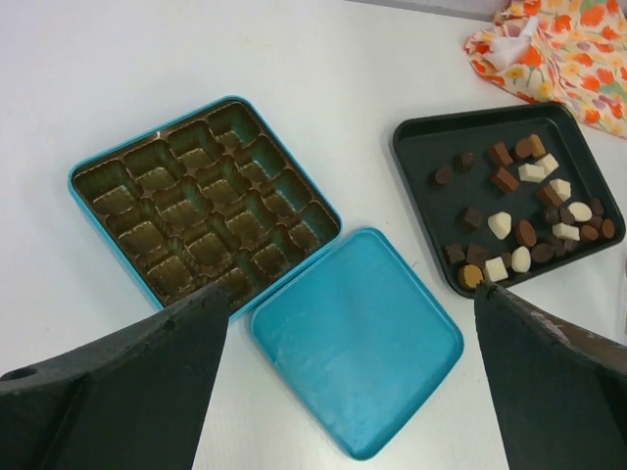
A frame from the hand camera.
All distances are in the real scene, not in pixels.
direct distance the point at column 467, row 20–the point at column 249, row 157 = 48 centimeters
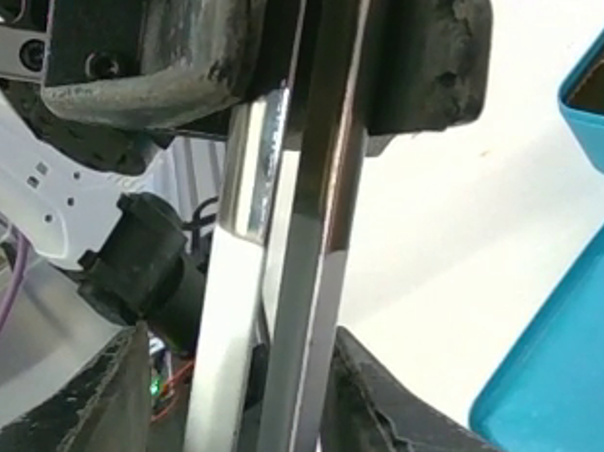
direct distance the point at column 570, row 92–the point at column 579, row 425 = 20 centimeters
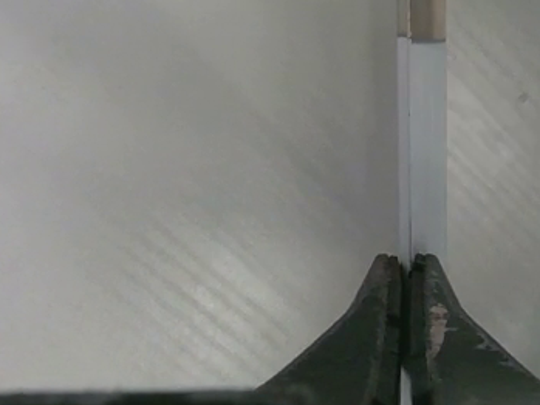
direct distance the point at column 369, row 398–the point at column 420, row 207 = 8 centimeters
